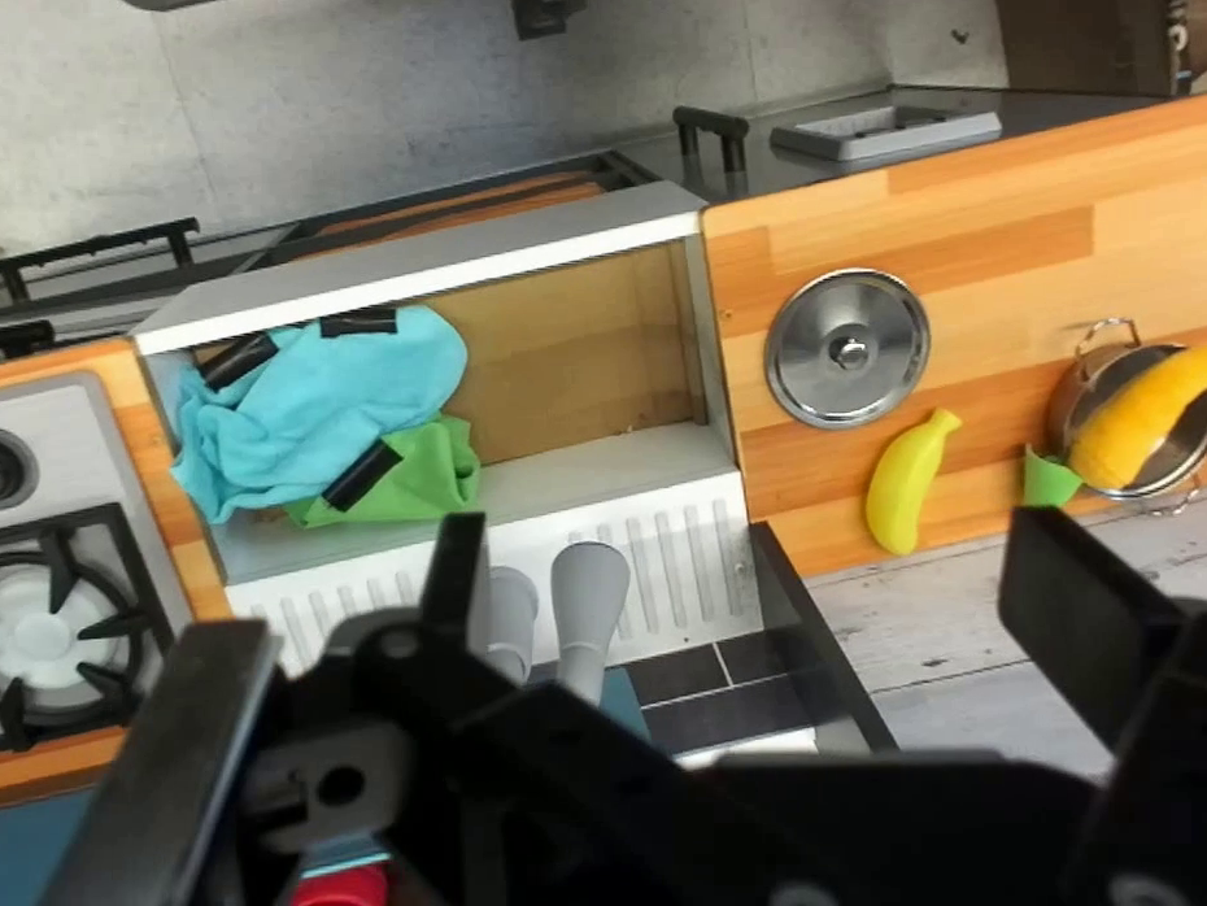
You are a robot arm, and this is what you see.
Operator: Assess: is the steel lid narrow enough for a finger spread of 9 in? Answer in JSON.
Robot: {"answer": true}
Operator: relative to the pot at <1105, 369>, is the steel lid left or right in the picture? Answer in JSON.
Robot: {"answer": "left"}
